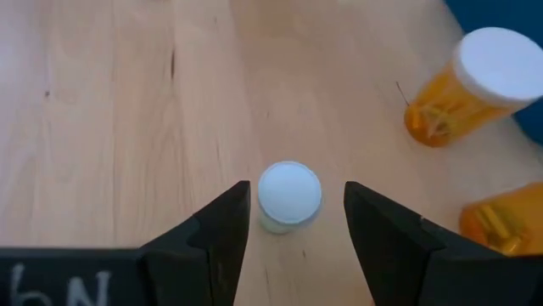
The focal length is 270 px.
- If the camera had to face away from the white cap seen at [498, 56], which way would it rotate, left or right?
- left
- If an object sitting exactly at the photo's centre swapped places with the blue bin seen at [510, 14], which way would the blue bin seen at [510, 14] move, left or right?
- left
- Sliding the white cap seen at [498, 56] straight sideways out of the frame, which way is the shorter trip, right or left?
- right
